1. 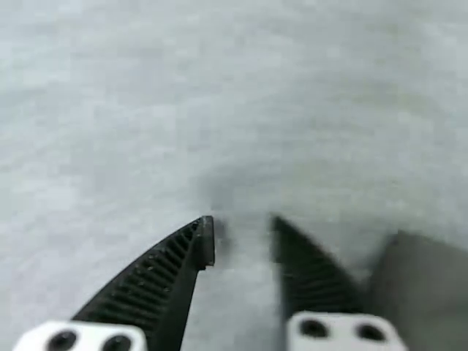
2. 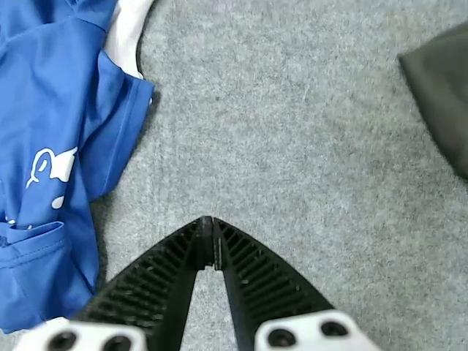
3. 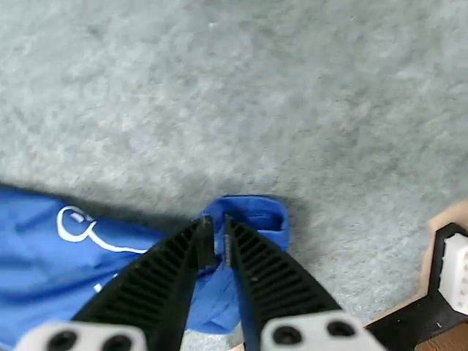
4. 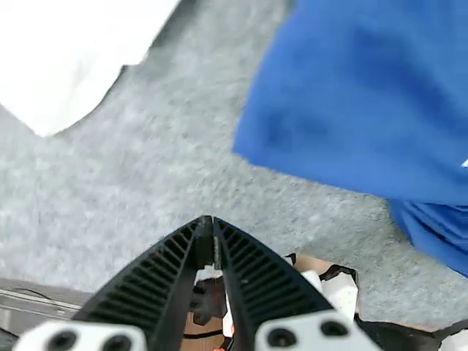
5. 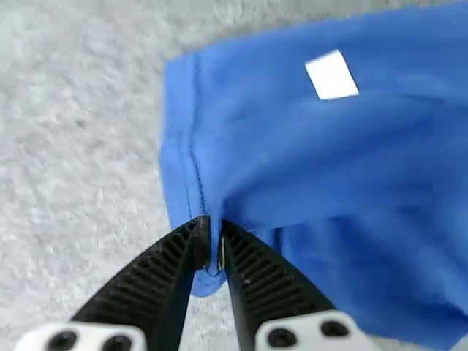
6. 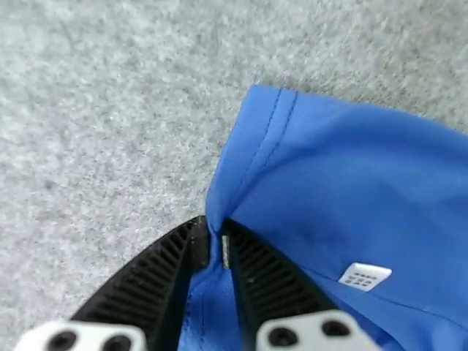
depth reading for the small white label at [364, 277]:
5.9 in
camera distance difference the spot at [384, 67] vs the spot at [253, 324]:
2.1 in
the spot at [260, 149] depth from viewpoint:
5.1 in
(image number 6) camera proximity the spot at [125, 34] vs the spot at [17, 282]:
the spot at [125, 34]
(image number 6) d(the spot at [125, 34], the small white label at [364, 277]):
5.6 in
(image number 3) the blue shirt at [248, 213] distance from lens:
8.7 in
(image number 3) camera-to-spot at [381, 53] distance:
7.7 in
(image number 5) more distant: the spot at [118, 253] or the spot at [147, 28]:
the spot at [118, 253]
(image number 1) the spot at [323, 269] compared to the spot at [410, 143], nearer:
the spot at [323, 269]
